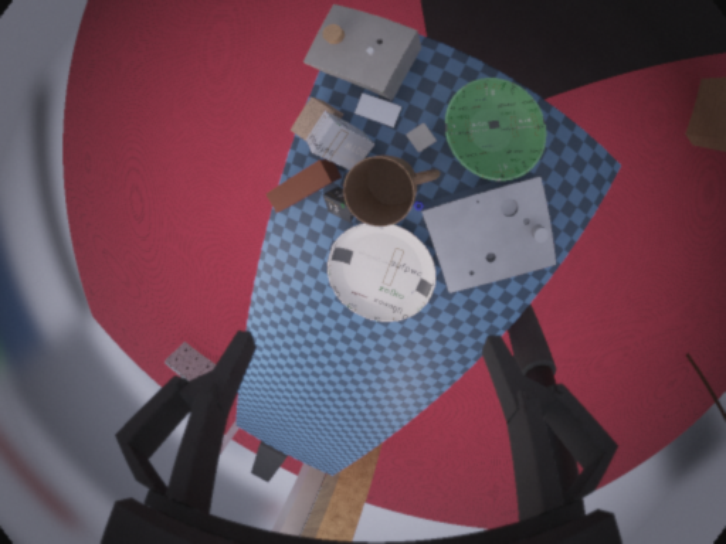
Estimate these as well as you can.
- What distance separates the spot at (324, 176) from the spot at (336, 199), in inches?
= 1.6
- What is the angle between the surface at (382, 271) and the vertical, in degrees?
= 90
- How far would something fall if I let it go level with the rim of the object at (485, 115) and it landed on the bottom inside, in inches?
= 1.9
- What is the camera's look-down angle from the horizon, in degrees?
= 59
